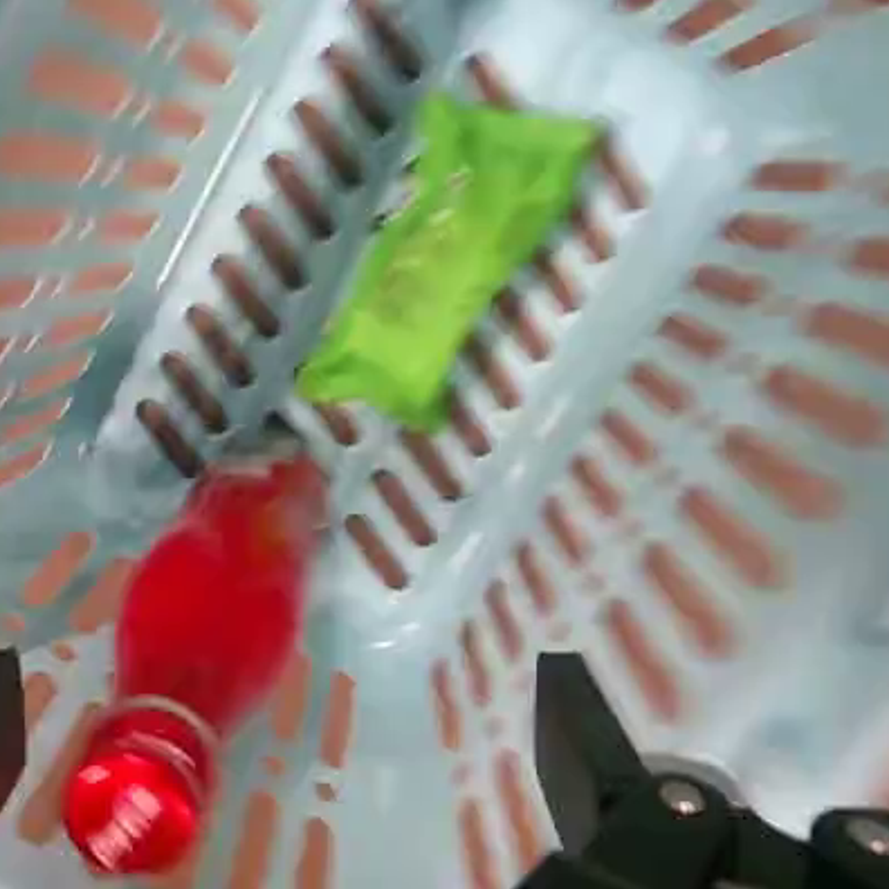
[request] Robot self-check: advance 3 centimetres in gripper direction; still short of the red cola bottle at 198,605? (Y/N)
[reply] Y
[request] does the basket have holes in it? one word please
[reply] yes
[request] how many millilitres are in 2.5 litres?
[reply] 2500 millilitres
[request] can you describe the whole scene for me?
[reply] the camera looks down into a pale plastic basket with rows of slots, and a reddish-brown surface shows through them. a red bottle and a bright green packet are lying inside. black gripper parts show at the bottom corners.
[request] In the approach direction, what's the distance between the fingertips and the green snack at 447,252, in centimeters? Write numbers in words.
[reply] fourteen centimetres
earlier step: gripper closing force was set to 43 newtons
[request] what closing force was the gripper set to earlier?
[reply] 43 newtons
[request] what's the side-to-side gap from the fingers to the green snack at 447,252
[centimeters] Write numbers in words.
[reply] right: five centimetres
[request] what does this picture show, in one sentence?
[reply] a slightly blurry view into a light-coloured slotted basket holding a red bottle and a green packet, with a black gripper at the edge.
